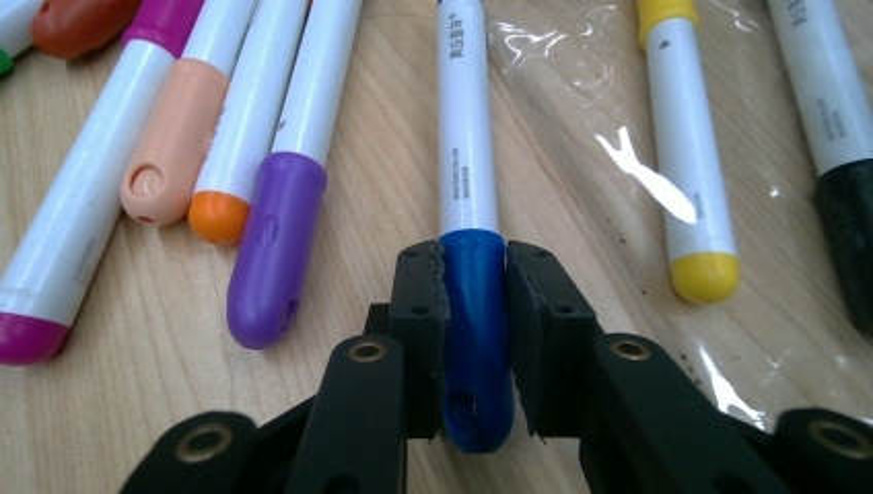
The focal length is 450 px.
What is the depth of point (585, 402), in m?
0.071
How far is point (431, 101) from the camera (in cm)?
14.2
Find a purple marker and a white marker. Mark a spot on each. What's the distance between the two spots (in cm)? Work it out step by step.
Purple marker: pixel (268, 278), depth: about 10.0 cm
White marker: pixel (262, 73), depth: about 12.5 cm
Difference in the image plane: about 5.7 cm
Depth difference = 12.5 - 10.0 = 2.5 cm
Straight-line distance = sqrt(difference in the image plane^2 + depth difference^2) = sqrt(5.7^2 + 2.5^2) = 6.2 cm
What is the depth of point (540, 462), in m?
0.101
